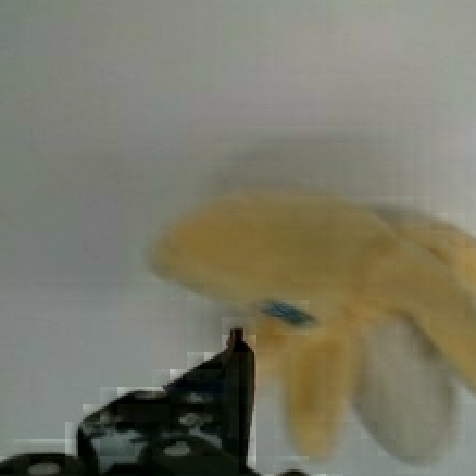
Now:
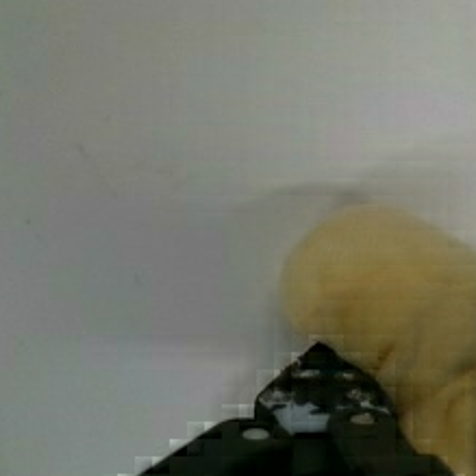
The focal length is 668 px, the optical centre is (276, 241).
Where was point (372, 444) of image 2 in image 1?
on the gripper
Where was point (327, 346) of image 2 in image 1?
on the gripper
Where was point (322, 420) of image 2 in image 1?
on the gripper
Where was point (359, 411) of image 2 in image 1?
on the gripper
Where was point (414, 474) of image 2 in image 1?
on the gripper
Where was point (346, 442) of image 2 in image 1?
on the gripper
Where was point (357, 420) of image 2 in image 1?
on the gripper
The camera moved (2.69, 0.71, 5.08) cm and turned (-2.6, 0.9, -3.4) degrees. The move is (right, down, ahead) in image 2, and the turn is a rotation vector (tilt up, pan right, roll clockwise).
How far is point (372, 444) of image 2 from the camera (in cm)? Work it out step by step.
Match in image 1: it moves with the camera, so can't triangulate
Depth ≈ 10.0 cm
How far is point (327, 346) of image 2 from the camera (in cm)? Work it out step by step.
Match in image 1: it moves with the camera, so can't triangulate
Depth ≈ 15.5 cm
